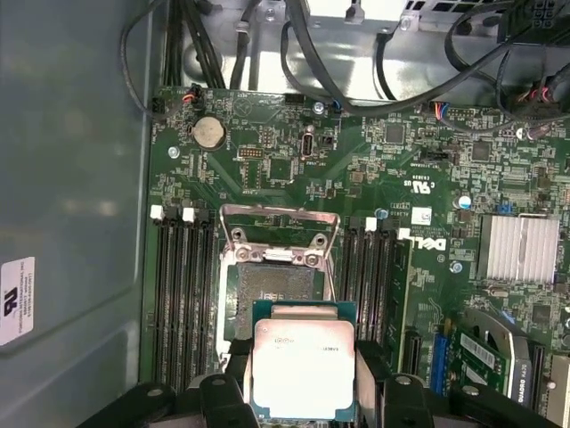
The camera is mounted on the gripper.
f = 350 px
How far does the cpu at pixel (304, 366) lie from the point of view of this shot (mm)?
142mm.
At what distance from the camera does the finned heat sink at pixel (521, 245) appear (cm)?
23.1cm.
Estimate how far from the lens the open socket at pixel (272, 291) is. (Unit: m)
0.240m.
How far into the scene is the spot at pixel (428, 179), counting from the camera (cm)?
23.9cm.
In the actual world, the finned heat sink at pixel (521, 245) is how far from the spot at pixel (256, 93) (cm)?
20.4cm.
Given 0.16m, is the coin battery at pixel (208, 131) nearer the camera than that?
No.
